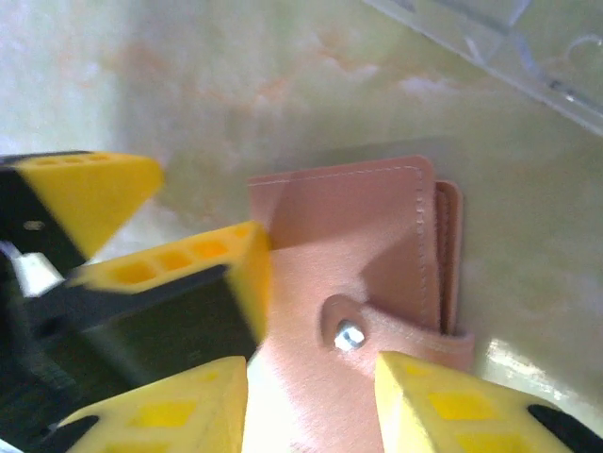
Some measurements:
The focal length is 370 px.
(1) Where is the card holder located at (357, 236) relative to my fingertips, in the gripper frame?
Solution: right by 1.5 cm / up by 2.1 cm / forward by 3.5 cm
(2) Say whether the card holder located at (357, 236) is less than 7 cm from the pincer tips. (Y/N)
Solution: Y
